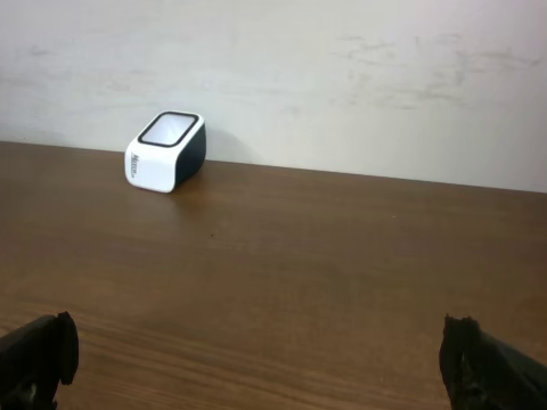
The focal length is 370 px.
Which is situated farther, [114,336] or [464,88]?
[464,88]

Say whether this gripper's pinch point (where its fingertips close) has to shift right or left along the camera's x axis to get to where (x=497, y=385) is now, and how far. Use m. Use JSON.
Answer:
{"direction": "right", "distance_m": 0.051}

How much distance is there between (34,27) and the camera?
60.0 centimetres

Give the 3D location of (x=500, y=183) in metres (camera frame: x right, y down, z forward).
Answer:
(0.350, -0.033, 0.592)

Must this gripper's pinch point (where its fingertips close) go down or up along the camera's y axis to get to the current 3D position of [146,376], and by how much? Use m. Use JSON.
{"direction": "down", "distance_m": 0.096}

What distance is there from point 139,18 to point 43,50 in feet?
0.65

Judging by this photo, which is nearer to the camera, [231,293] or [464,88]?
[231,293]

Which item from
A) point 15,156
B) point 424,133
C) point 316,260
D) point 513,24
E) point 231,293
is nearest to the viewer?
point 231,293

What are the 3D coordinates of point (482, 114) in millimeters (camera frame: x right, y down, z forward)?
(300, -130, 550)

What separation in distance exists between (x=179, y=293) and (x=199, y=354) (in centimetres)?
7.8

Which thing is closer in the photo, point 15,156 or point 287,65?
point 287,65

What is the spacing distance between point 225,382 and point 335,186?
371 mm

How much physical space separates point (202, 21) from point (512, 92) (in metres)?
0.46

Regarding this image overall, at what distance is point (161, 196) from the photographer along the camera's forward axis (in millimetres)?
530

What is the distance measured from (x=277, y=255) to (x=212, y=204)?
14.5cm

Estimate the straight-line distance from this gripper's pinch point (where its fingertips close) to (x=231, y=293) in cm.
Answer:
27.2

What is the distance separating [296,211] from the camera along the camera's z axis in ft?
1.67

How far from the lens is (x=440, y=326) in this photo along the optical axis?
33.6 centimetres

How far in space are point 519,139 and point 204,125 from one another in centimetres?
46.6

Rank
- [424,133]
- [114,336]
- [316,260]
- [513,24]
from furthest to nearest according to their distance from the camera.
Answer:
[424,133] → [513,24] → [316,260] → [114,336]

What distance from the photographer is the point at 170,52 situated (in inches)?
22.93

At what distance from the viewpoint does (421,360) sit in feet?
0.99

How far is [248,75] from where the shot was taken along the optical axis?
579 millimetres

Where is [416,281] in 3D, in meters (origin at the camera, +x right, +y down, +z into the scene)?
(0.145, 0.079, 0.388)

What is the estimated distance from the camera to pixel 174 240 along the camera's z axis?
1.419ft

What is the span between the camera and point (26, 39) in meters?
0.61

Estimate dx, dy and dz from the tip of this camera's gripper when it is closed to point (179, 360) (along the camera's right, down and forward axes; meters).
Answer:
(-0.068, 0.089, 0.194)
